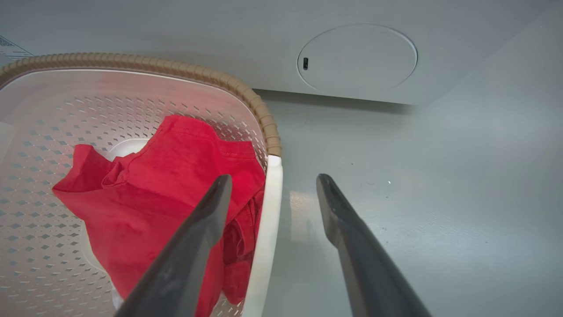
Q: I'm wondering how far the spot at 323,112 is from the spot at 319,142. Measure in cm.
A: About 4.5 centimetres
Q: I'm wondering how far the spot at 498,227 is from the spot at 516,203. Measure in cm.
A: About 3.8 centimetres
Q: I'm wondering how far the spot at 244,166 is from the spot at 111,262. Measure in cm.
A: About 11.9 centimetres
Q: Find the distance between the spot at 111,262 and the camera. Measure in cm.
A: About 15.2 centimetres
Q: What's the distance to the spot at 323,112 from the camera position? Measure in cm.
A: About 29.2 centimetres
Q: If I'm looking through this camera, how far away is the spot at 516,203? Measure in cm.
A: About 23.9 centimetres
